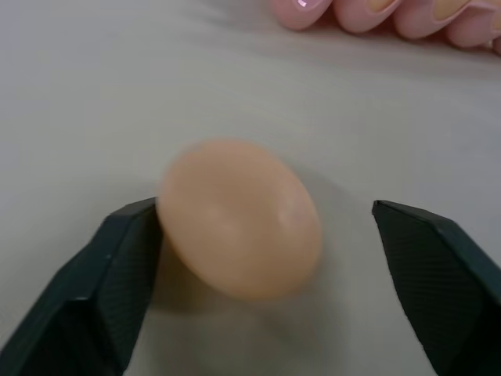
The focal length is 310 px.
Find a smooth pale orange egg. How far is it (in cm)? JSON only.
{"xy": [239, 217], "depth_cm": 8.0}
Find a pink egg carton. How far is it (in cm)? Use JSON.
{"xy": [470, 23], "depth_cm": 21.3}
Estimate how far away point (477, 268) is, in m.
0.061
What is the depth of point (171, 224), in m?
0.085
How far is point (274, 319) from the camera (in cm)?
9.5
